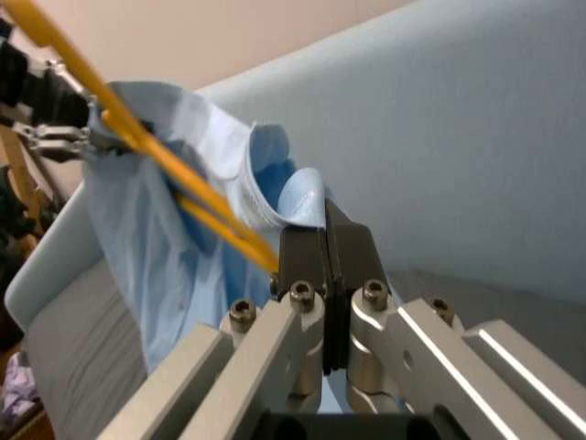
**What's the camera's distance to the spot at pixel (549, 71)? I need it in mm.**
397 mm

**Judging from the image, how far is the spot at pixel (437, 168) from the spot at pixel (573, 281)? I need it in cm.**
24.2 cm

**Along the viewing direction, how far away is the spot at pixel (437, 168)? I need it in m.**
0.524 m

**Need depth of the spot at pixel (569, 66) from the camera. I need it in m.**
0.384 m

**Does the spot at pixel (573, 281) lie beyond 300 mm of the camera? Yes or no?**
yes

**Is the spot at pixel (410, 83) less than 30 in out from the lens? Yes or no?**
yes

